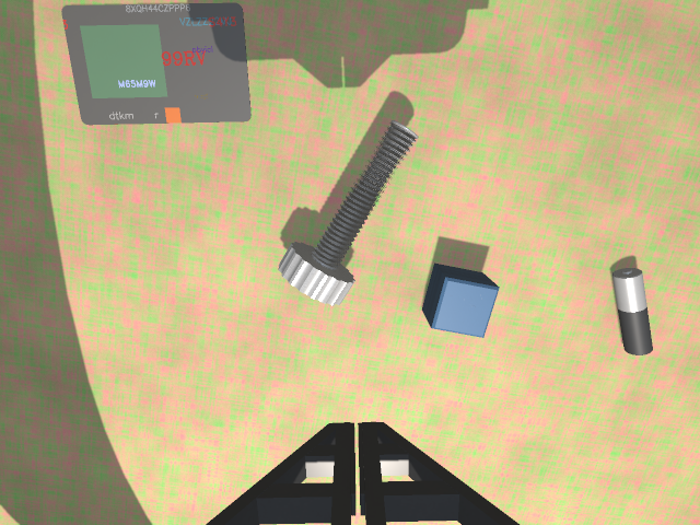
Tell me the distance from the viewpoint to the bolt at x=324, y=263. It's about 211 mm away.
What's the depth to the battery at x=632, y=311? Looks like 237 mm.
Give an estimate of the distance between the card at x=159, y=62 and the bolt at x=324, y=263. Around 128 mm, point to point.
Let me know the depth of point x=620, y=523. Roughly 295 mm.
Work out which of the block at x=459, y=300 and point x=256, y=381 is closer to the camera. The block at x=459, y=300 is closer to the camera.
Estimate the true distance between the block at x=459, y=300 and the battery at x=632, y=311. I'd say 105 mm.
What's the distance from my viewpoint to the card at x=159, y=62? Estimated at 208 mm.
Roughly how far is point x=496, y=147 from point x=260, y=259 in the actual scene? 141 mm or so.
